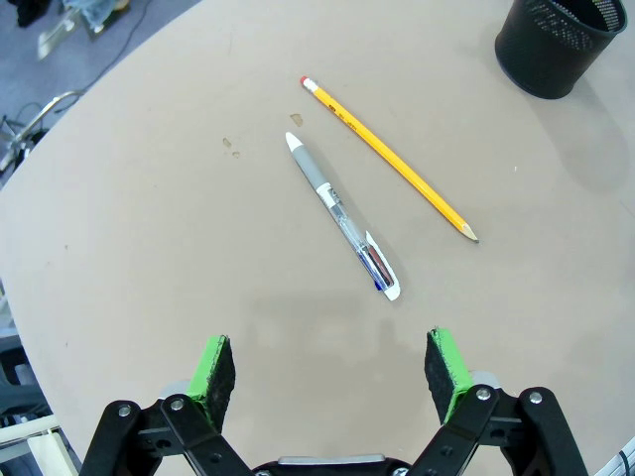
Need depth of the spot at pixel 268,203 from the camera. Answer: I'd say 26.0cm.
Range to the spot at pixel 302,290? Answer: About 24.8cm.
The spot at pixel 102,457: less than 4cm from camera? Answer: nope
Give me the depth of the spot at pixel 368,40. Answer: Depth: 26.5cm.
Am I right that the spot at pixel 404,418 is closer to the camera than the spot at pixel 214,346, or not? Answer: nope
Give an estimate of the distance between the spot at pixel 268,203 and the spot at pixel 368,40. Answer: I get 16.1cm.
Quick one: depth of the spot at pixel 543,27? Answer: 17.3cm or so.
